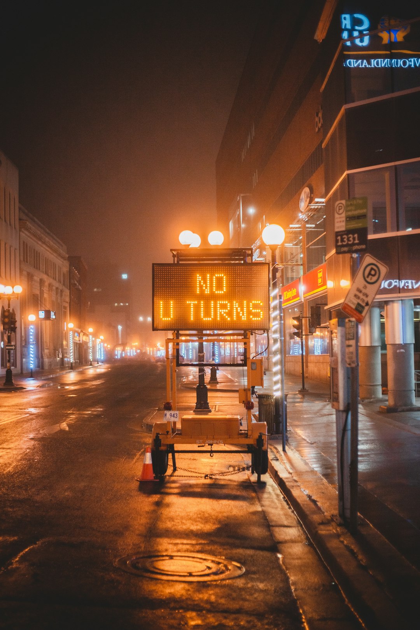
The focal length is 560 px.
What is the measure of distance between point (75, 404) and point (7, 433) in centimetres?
749

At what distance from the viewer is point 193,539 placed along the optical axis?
600 centimetres

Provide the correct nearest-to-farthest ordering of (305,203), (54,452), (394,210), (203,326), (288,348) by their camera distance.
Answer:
(203,326) < (54,452) < (394,210) < (305,203) < (288,348)

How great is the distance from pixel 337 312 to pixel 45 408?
36.9 ft

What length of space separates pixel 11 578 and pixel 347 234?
16.3ft

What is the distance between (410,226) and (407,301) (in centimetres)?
230

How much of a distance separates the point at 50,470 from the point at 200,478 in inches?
103

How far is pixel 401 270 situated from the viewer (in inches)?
651

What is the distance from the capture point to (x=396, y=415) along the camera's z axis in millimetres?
15453

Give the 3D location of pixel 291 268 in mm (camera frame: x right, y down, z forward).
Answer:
(5798, -3264, 39500)

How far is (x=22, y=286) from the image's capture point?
54.3 metres

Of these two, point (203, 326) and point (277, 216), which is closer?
point (203, 326)

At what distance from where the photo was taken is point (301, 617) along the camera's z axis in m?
4.22

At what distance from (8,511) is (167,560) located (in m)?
2.64

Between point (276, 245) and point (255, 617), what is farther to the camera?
point (276, 245)

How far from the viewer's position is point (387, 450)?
34.2ft

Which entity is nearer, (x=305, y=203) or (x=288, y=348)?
(x=305, y=203)

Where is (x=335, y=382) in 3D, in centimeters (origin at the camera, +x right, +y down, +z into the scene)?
(145, 78, 642)

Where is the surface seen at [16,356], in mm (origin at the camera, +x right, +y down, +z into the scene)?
(-17030, 3687, 49188)

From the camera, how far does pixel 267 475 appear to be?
9.54 metres

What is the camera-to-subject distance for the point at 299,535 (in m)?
6.25

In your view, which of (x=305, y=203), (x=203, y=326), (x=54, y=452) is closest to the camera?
(x=203, y=326)

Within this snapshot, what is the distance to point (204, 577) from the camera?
192 inches
